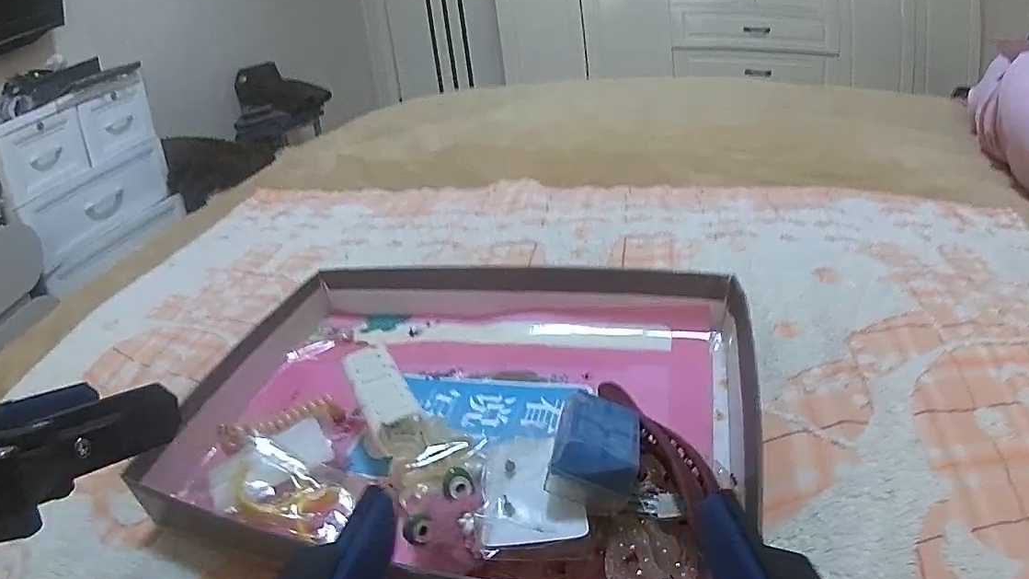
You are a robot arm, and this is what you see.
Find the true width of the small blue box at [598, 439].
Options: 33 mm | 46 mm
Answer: 33 mm
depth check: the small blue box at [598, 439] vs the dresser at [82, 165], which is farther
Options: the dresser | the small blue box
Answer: the dresser
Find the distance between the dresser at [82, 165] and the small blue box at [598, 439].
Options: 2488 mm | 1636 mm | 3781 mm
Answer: 1636 mm
